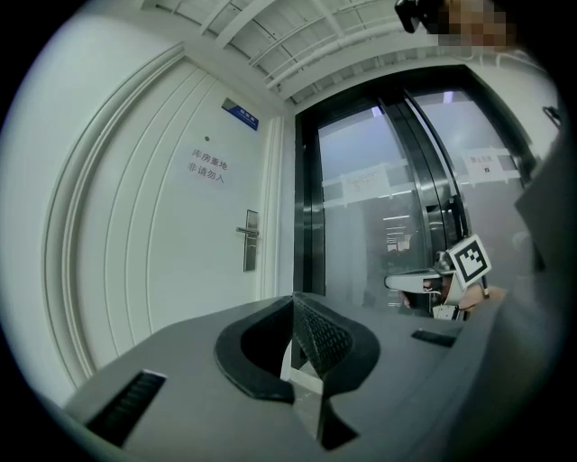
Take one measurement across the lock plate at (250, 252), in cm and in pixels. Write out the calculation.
Physical size: about 33.7 cm
Edges: (249, 271), (252, 210)
Size in pixels = sqrt((252 - 249)^2 + (271 - 210)^2) = 61 px
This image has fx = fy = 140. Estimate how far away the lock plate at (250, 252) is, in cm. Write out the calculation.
Depth = focal length * physical size / size in pixels = 140 * 33.7 / 61 = 77.3 cm
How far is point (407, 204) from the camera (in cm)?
67.6
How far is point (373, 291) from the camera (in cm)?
71.8
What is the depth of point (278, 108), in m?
1.039
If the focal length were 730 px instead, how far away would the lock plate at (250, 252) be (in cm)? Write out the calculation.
Depth = focal length * physical size / size in pixels = 730 * 33.7 / 61 = 403.3 cm
